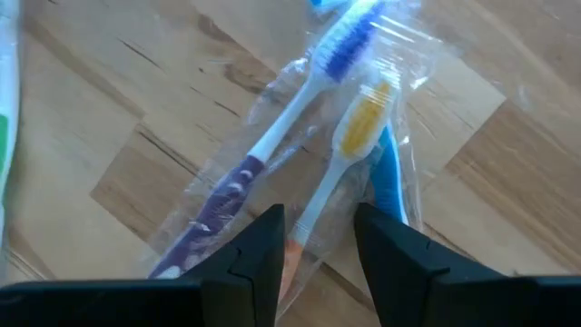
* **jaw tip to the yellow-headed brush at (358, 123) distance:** 1.4 inches.
